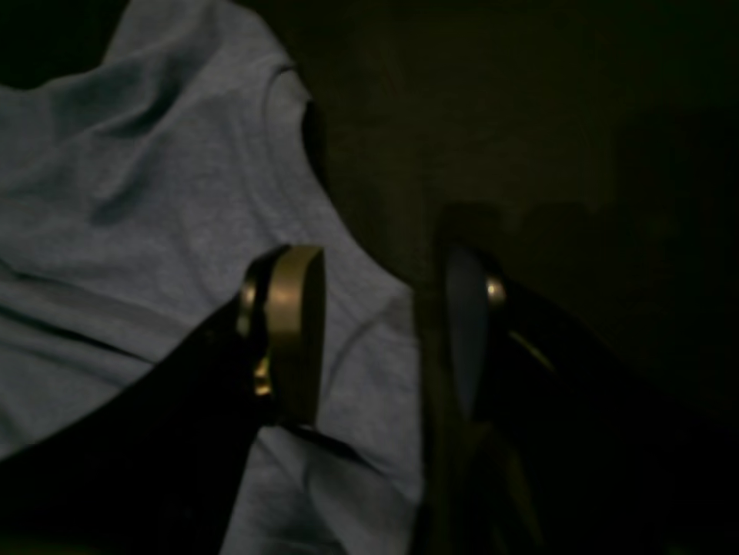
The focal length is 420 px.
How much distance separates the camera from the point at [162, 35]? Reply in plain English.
The point at [162, 35] is at a depth of 25.4 centimeters.
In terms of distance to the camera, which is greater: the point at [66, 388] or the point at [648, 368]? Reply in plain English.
Out of the point at [66, 388] and the point at [648, 368], the one further from the camera is the point at [66, 388].
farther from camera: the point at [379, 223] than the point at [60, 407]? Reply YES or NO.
NO
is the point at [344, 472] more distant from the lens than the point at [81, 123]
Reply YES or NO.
NO
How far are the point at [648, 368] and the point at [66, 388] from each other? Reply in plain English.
The point at [648, 368] and the point at [66, 388] sit about 33.5 centimeters from each other.
